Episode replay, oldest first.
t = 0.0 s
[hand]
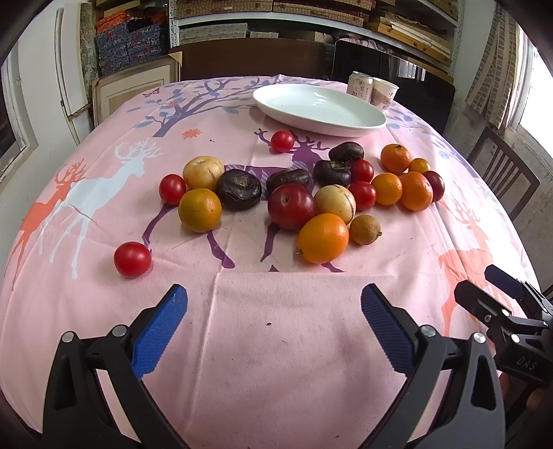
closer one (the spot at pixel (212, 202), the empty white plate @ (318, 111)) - the spot at pixel (212, 202)
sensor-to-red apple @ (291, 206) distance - 0.164 m
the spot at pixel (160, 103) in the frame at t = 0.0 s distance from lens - 0.400 m
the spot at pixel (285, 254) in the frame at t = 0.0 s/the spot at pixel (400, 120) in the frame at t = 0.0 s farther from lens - the spot at pixel (400, 120) in the frame at t = 0.0 s
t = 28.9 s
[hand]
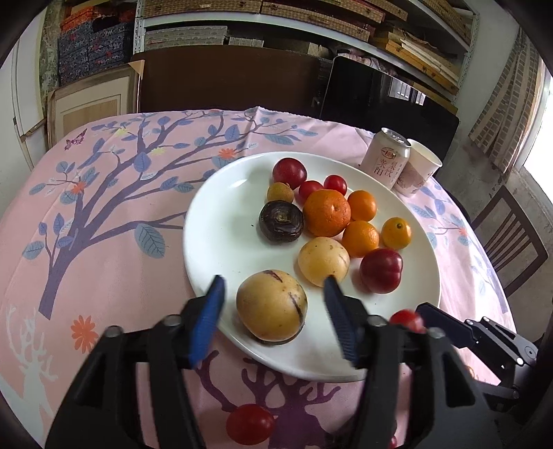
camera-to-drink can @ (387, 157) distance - 0.264 m
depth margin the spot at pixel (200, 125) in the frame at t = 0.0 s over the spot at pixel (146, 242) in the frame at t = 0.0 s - 0.142 m
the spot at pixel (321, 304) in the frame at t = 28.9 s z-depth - 0.165 m
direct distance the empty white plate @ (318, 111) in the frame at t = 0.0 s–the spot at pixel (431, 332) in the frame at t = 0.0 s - 0.414 m
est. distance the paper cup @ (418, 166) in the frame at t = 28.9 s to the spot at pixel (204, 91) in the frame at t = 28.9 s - 0.915 m
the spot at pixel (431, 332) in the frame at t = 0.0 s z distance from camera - 0.059 m
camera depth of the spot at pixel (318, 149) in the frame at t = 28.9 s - 0.350 m
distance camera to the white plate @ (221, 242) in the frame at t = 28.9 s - 0.182 m
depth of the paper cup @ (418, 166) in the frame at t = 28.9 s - 0.268 m
